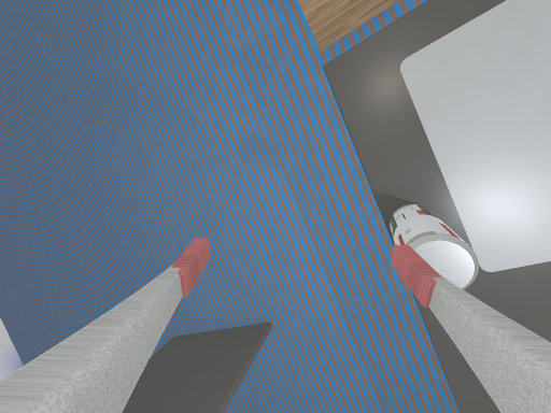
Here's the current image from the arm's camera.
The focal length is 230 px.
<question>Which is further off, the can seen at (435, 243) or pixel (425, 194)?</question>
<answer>pixel (425, 194)</answer>
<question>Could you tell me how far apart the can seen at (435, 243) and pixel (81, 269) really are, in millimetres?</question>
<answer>2430 mm</answer>
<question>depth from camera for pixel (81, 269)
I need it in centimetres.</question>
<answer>186.5 cm</answer>
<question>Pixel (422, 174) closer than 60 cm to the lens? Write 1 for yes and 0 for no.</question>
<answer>1</answer>
